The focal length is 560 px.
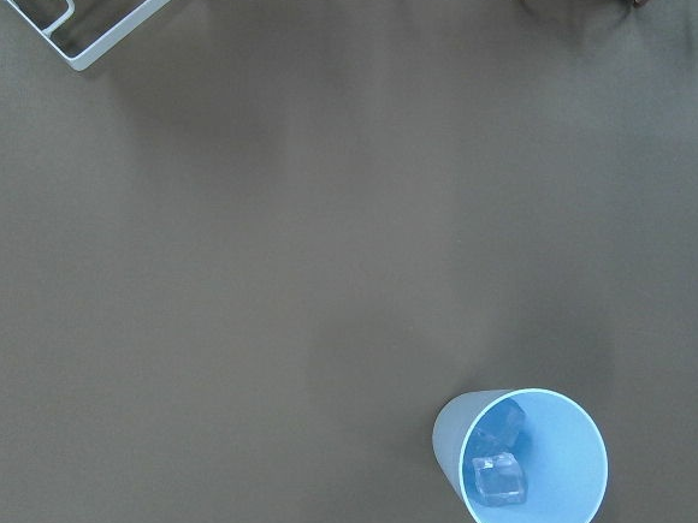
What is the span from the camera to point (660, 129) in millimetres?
402

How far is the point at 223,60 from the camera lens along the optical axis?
364 millimetres

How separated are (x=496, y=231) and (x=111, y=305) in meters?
0.248

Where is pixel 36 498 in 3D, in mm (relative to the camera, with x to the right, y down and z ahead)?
(-177, 135, 314)

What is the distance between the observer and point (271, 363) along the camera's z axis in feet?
1.124

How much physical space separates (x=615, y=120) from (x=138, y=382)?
14.31 inches

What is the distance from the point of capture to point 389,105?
37.6cm

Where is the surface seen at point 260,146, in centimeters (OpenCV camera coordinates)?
(-5.7, -7.4, 36.0)

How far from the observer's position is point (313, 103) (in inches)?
14.51

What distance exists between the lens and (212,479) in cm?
32.9

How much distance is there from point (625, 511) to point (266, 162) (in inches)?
12.71

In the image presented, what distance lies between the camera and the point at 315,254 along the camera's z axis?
35.6 cm

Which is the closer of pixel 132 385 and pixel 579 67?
pixel 132 385

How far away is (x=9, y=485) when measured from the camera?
12.33 inches

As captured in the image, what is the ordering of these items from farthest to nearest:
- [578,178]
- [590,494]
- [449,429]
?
1. [578,178]
2. [449,429]
3. [590,494]

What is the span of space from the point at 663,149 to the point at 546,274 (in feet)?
0.428

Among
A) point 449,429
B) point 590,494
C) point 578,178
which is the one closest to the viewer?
point 590,494

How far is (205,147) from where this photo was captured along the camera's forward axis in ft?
1.164

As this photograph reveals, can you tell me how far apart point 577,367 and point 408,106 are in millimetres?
206

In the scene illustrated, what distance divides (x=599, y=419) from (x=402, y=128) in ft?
0.761

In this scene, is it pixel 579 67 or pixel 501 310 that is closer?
pixel 501 310

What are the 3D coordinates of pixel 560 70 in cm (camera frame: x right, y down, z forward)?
(14.9, -13.5, 39.7)

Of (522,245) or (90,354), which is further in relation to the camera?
(522,245)
